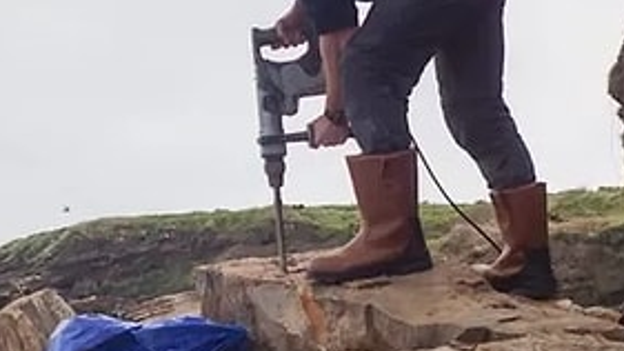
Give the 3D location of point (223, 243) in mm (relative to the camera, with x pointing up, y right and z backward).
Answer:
(-2440, -3213, -42280)

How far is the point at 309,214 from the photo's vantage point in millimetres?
40494

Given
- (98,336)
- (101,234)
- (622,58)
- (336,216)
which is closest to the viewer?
(98,336)

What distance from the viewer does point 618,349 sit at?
3574 millimetres

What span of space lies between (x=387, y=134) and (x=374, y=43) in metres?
0.38

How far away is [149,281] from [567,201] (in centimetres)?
1686

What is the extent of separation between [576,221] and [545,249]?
54.0ft

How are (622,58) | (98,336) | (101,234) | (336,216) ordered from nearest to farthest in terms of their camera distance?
1. (98,336)
2. (622,58)
3. (336,216)
4. (101,234)

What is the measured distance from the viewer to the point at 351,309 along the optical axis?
15.1ft

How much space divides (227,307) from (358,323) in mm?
1053

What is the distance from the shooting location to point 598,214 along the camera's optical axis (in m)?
23.7

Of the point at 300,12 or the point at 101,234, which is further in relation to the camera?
the point at 101,234

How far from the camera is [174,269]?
40814 millimetres

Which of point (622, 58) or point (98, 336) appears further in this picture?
point (622, 58)

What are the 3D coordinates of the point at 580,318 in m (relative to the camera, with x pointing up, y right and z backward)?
(-0.52, 0.96, -4.34)

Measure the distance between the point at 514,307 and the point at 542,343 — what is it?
75 cm

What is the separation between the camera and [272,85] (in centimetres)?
543

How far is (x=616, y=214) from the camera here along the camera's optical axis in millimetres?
22692

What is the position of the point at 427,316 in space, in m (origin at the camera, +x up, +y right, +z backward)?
(-0.51, 0.41, -4.31)

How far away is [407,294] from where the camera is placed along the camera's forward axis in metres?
4.69

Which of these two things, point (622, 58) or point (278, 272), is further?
point (622, 58)

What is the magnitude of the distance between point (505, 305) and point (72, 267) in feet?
131

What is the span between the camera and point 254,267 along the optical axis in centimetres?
587
